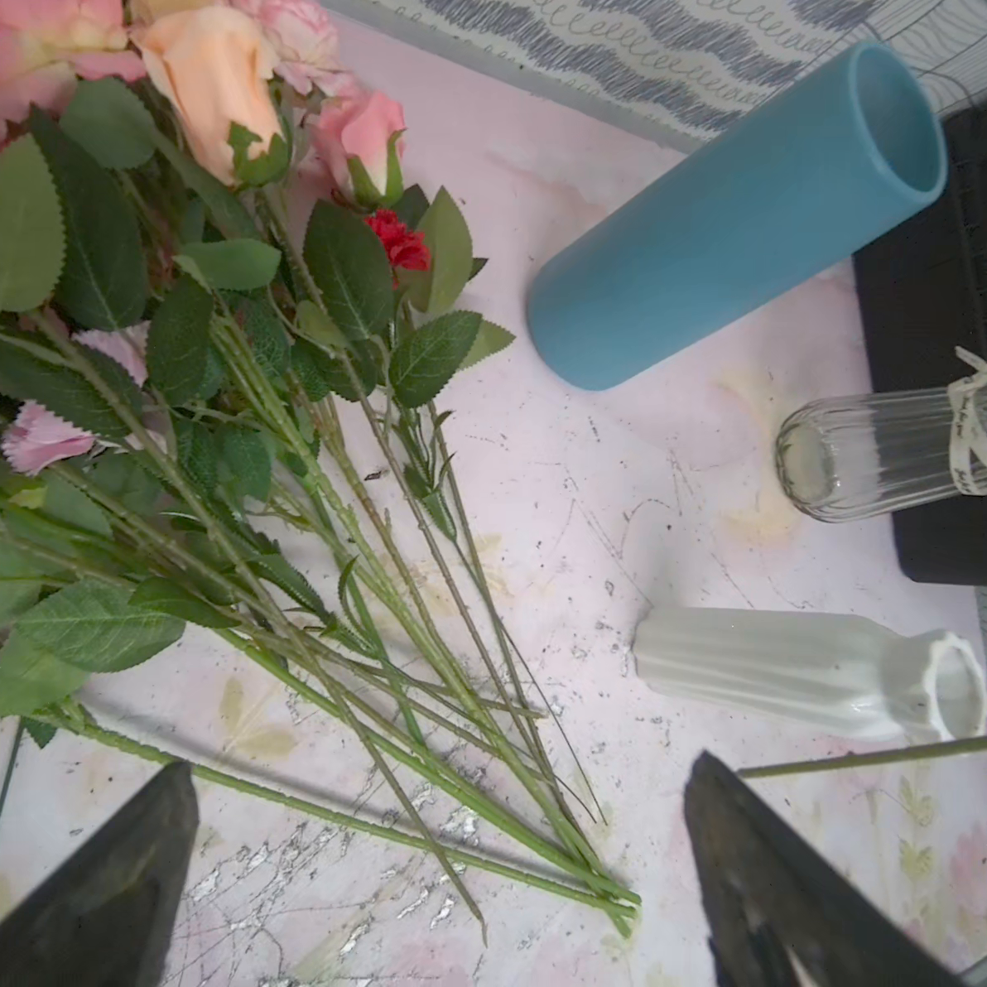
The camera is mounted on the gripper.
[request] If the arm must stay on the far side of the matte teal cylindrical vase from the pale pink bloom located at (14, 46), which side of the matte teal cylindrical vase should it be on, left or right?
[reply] right
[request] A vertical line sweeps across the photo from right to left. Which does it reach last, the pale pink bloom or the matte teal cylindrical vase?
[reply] the pale pink bloom
